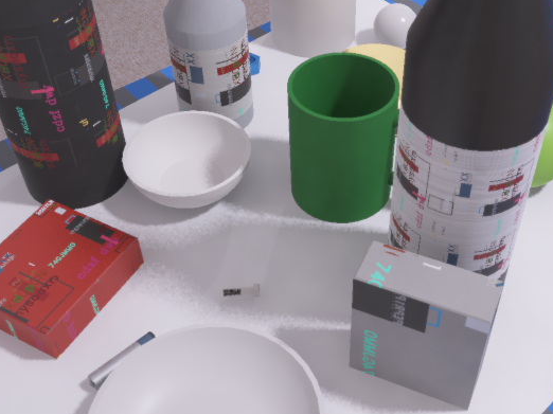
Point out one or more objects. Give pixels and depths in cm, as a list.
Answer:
- bolt [243, 291]: 49.6 cm
- box [50, 276]: 48.5 cm
- ball [393, 24]: 65.2 cm

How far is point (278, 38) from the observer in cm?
68.2

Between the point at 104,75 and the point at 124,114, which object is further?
the point at 124,114

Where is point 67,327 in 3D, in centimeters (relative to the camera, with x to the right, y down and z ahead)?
(-12.4, 7.2, 47.1)

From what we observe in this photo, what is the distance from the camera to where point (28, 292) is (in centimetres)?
47.7

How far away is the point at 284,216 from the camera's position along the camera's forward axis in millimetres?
547

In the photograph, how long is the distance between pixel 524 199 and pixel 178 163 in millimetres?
271

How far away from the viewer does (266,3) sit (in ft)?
6.174

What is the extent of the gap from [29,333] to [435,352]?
0.779 feet

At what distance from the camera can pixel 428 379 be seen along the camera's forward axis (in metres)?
0.432

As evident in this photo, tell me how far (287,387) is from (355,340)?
4.6 cm

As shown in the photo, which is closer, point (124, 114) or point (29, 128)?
point (29, 128)

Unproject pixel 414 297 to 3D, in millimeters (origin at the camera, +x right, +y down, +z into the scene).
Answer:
(70, 45, 388)

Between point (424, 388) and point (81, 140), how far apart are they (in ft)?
0.892

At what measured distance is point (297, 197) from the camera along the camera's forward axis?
0.549 m

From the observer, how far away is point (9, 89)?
0.487 meters

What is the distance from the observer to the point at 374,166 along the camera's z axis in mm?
509
